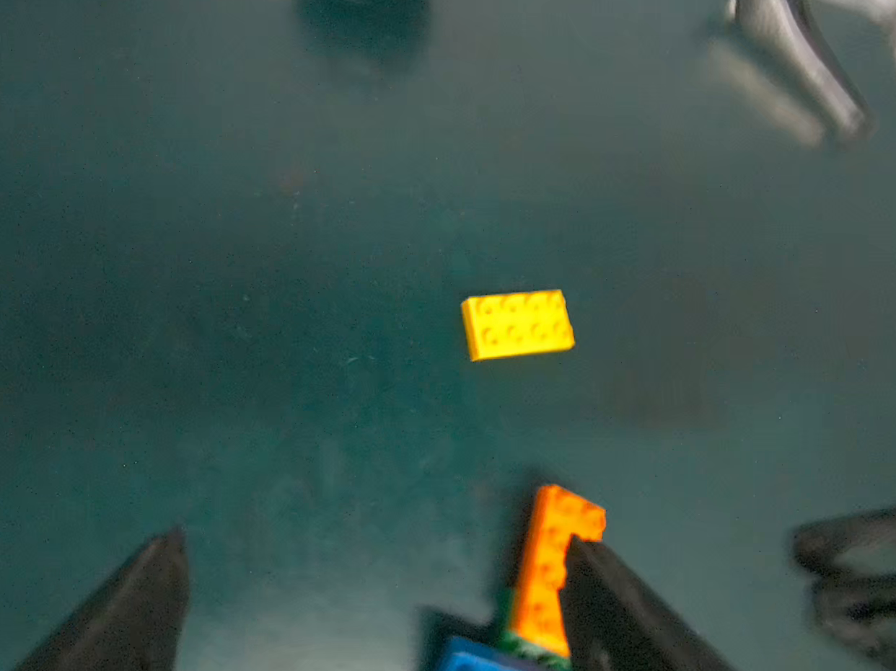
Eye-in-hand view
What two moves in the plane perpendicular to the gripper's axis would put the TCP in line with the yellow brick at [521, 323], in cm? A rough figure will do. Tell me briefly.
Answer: Go 8 centimetres to the right and 5 centimetres down.
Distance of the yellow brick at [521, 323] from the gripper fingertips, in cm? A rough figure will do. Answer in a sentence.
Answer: The gap from the gripper tips to the yellow brick at [521, 323] is around 21 centimetres.
